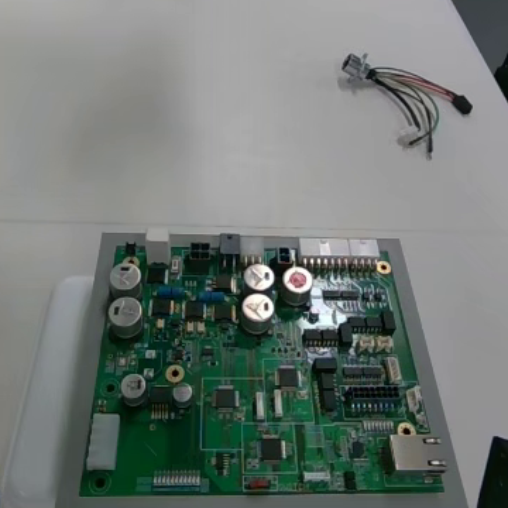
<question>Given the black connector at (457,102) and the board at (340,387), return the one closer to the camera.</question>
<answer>The board</answer>
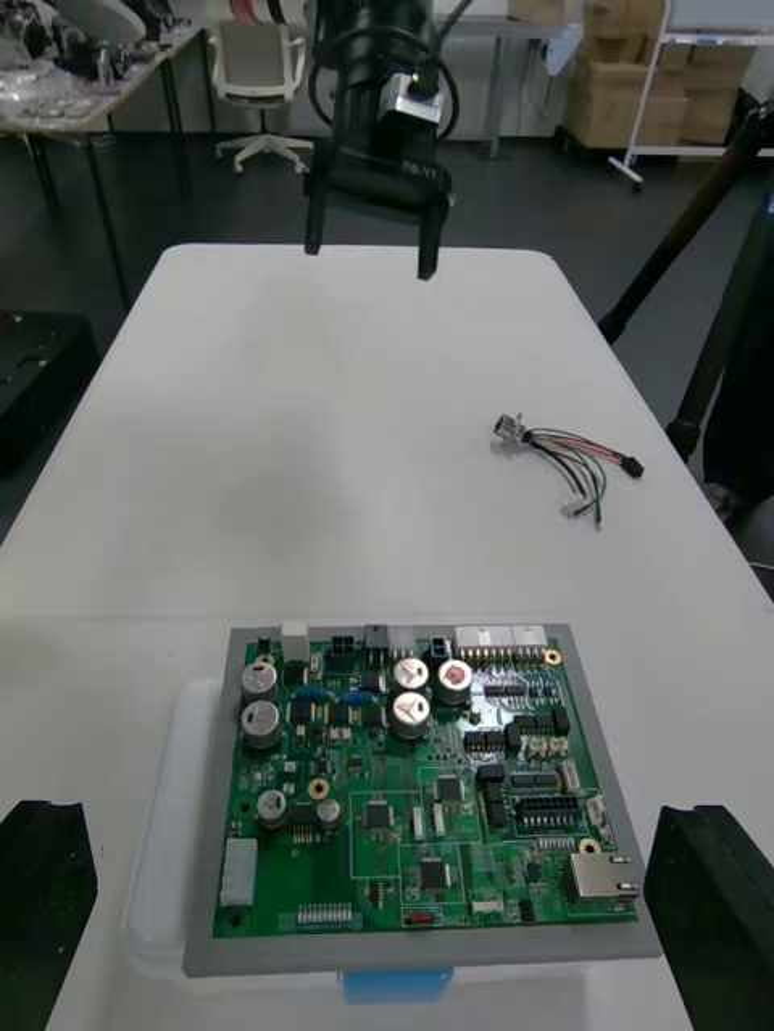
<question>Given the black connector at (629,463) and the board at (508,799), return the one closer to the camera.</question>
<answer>The board</answer>
